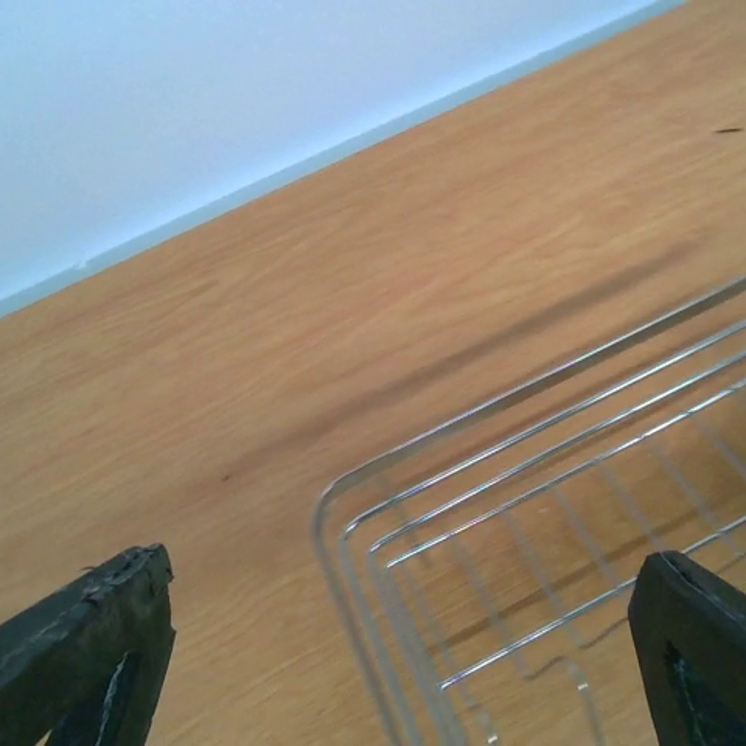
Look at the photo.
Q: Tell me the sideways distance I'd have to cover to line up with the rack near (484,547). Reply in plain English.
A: About 0.045m to the right.
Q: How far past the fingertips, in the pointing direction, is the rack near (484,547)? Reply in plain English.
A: 0.192m along the approach axis.
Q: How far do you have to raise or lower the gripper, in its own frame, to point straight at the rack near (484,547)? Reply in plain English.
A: The gripper should go 0.167m down.
